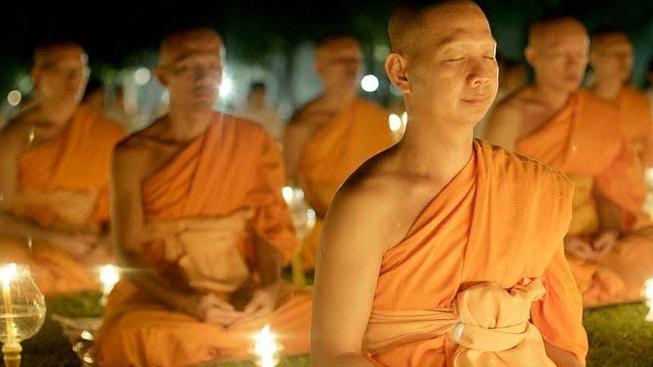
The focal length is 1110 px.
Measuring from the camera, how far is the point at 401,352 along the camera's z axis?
3.54 m

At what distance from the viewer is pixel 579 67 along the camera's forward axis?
283 inches

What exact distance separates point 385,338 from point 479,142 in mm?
702

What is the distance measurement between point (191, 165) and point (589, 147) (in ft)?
8.97

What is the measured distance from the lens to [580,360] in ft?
11.8

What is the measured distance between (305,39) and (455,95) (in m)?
24.3

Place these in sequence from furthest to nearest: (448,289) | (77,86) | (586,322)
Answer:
(77,86)
(586,322)
(448,289)

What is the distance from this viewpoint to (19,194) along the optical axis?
27.6 ft

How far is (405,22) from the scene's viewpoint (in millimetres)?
3469

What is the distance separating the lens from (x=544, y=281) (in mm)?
3654

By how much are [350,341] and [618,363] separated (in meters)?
2.99

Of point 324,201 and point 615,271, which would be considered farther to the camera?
point 324,201

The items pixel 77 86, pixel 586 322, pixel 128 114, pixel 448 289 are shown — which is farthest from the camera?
pixel 128 114

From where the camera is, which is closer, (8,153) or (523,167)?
(523,167)

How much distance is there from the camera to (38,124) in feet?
28.1

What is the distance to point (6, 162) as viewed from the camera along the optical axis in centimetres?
833

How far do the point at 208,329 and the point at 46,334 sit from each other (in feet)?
4.75

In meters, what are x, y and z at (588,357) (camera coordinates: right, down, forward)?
(1.42, 0.94, 6.01)

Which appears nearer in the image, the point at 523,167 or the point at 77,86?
the point at 523,167

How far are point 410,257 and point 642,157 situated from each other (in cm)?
639

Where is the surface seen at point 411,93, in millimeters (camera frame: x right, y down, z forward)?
(266, -282, 3475)

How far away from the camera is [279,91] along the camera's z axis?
142 feet

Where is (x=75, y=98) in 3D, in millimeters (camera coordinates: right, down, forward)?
(-1902, -646, 8418)
